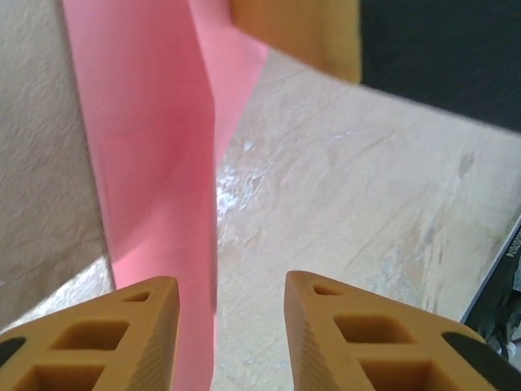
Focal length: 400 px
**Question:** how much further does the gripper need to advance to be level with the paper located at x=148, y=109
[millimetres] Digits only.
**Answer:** 32

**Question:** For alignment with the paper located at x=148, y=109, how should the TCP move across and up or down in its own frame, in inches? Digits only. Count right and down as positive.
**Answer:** -0.9, -1.3

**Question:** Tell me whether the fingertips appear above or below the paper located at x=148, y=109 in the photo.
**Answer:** below

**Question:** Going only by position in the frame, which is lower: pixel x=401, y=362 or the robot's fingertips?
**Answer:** pixel x=401, y=362

